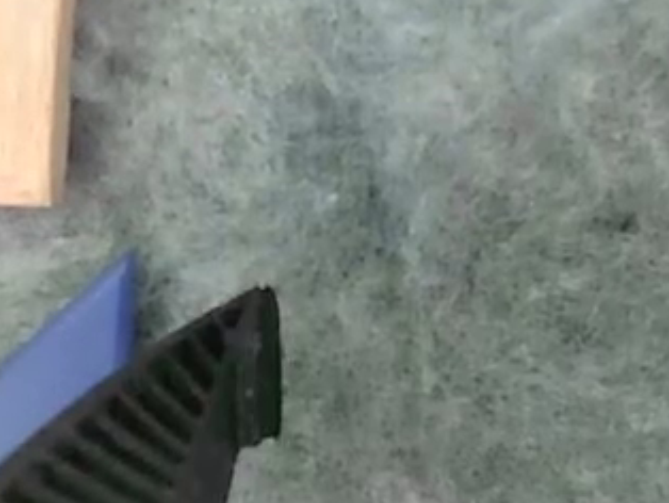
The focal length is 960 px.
Kindly provide the distance between the point at (86, 11) and the point at (497, 107).
1: 22.1cm
2: 3.0cm
3: 5.8cm
4: 11.4cm
=> 3
Give the depth of the point at (26, 467) relative to the camera.
1: 9.3cm
2: 5.9cm
=> 1
Estimate the distance that separates the point at (663, 122) and the point at (120, 280).
1: 4.0cm
2: 7.8cm
=> 2
What's the distance from my viewpoint to the point at (86, 11)?
1: 6.6cm
2: 25.1cm
3: 48.8cm
4: 12.9cm
=> 4
how far apart the point at (120, 118) and the point at (26, 467)
1: 2.8cm
2: 5.4cm
=> 2
